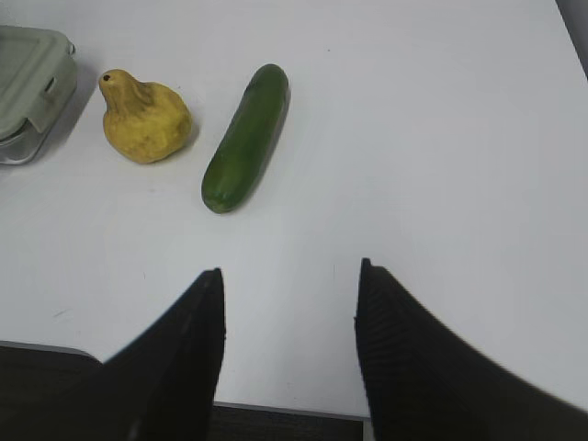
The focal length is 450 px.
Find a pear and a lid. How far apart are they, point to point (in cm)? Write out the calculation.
Pear: at (148, 118), depth ≈ 37.9 cm
Lid: at (38, 63), depth ≈ 40.5 cm
Offset across the image ≈ 11.9 cm
Depth offset = 40.5 − 37.9 = 2.6 cm
Straight-line distance = √(offset across the image² + depth offset²) = √(11.9² + 2.6²) = 12.2 cm
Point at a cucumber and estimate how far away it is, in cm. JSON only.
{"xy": [235, 169], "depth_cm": 37.1}
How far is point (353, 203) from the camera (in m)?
0.399
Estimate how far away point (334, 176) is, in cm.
41.6
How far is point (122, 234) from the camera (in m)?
0.378
